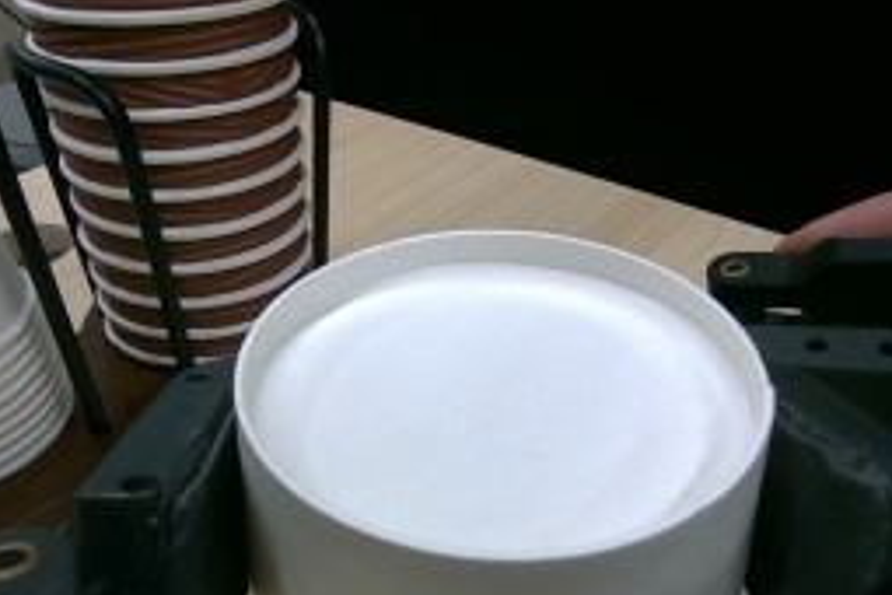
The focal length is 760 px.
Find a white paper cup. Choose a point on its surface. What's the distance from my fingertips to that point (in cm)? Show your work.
Where the fingertips would meet: pixel (488, 401), depth: about 11.4 cm
White paper cup: pixel (501, 397), depth: about 8.6 cm
Ahead = object depth - fingertip depth = 8.6 - 11.4 = -2.8 cm
Right of the fingertips: about -0.1 cm
Down from the fingertips: about -0.2 cm
Distance = sqrt(ahead^2 + right^2 + down^2) = sqrt((-2.8)^2 + (-0.1)^2 + (-0.2)^2) = 2.8 cm
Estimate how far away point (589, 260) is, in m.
0.108
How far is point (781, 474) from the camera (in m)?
0.082
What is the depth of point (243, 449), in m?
0.079
